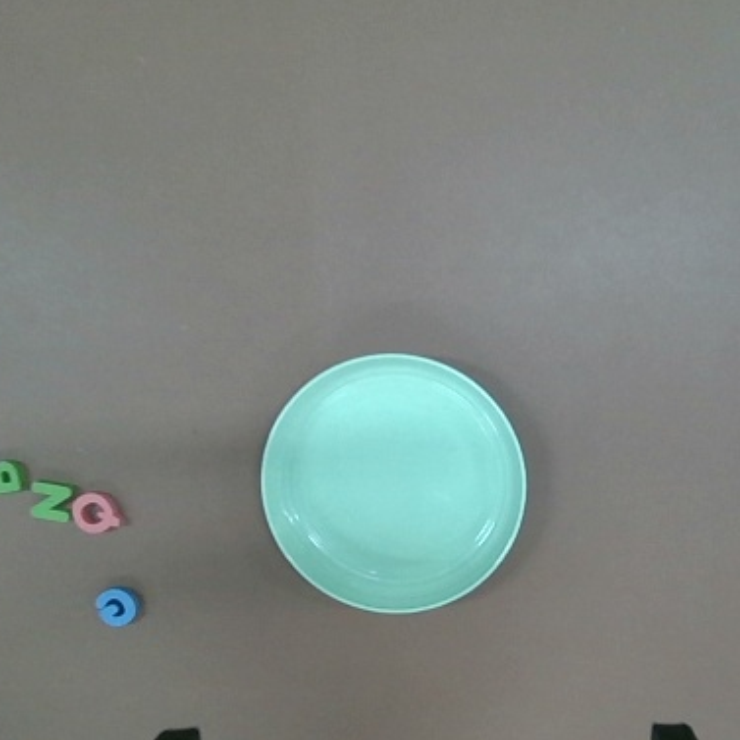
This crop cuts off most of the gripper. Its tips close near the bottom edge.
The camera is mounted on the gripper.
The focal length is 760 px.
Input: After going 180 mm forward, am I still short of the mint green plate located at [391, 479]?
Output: Yes
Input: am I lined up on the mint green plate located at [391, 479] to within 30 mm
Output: No
